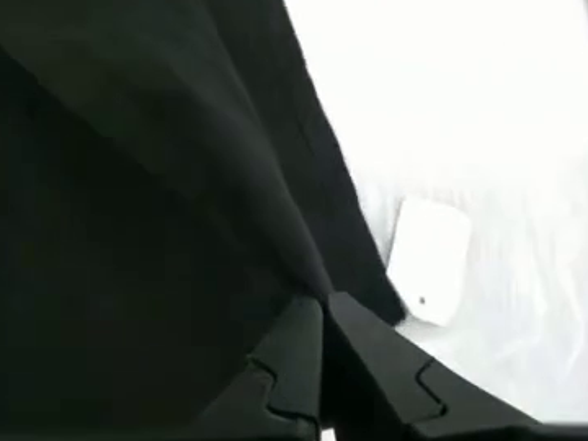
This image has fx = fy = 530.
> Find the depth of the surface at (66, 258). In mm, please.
about 198mm
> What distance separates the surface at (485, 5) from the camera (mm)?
about 280mm
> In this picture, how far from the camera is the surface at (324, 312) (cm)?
about 9.7cm
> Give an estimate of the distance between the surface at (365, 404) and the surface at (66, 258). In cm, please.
about 15.7cm
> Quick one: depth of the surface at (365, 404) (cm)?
about 7.5cm
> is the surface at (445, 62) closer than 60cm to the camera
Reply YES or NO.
YES
